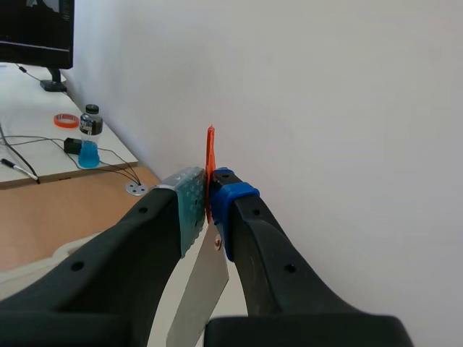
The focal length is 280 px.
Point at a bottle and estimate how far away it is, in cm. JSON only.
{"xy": [90, 119], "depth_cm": 90.1}
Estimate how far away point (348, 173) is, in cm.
57.7
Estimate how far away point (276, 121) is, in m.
0.67
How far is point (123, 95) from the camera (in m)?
1.15
